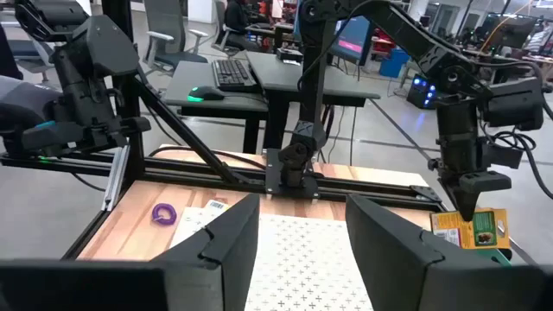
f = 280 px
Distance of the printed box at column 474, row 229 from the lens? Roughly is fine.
0.51 metres
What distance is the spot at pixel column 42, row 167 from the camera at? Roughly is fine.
0.63 metres
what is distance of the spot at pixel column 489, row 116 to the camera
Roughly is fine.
0.43 metres
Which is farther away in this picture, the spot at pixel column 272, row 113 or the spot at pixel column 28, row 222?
The spot at pixel column 28, row 222
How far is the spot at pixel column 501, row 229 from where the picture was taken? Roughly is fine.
0.51 metres
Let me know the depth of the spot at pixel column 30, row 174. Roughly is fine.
1.95 metres
